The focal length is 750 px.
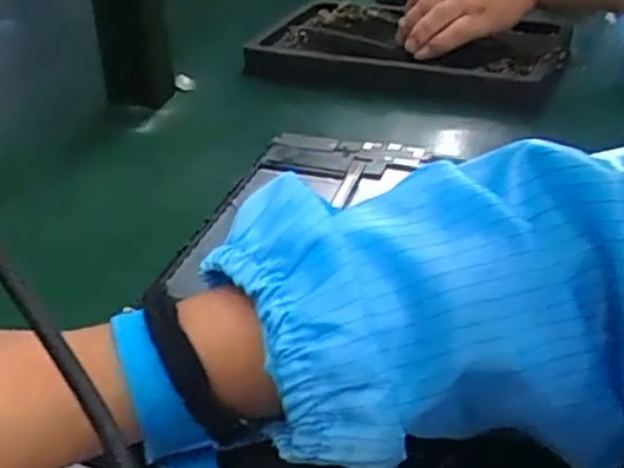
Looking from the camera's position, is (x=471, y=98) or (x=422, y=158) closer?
(x=422, y=158)

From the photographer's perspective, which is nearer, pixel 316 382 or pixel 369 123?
pixel 316 382

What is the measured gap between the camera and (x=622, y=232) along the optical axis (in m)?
0.229

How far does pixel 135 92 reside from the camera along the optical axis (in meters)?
0.572

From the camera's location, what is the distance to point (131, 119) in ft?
1.816

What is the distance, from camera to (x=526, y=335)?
0.710 ft

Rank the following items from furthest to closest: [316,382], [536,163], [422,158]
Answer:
[422,158] > [536,163] > [316,382]

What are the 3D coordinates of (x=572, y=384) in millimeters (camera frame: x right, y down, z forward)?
(77, 45, 222)

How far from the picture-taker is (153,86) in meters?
0.576

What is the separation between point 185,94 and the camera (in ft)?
1.923

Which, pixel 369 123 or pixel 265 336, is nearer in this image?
pixel 265 336

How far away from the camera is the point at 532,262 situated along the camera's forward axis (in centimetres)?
22.1

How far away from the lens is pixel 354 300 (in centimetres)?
21.5

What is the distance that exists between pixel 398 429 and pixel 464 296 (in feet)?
0.140

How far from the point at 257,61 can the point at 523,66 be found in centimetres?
20.6

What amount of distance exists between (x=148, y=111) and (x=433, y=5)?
24.8 cm

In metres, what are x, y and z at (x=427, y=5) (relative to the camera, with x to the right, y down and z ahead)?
(0.094, -0.186, 0.623)

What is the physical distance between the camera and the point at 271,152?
442mm

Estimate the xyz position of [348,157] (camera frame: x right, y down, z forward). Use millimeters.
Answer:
(21, -45, 440)

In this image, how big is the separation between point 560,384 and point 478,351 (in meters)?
0.030

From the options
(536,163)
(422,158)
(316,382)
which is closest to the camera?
(316,382)

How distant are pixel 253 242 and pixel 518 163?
85 mm

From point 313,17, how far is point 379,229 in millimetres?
534
